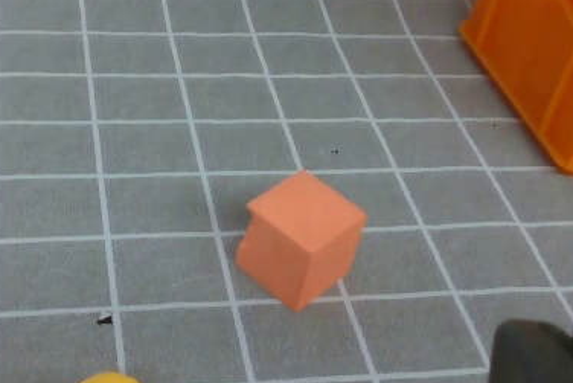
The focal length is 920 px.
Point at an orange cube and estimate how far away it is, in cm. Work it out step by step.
Position in the image: (300, 237)
Edge pixels: (261, 284), (335, 191)
Size in the image = sqrt((335 - 261)**2 + (284 - 191)**2) = 119 px
Physical size ~ 5.3 cm
Distance = focal length * physical size / size in the image = 920 * 5.3 / 119 = 41.0 cm
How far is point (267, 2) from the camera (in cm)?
60.8
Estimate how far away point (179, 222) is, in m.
0.441
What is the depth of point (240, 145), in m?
0.491
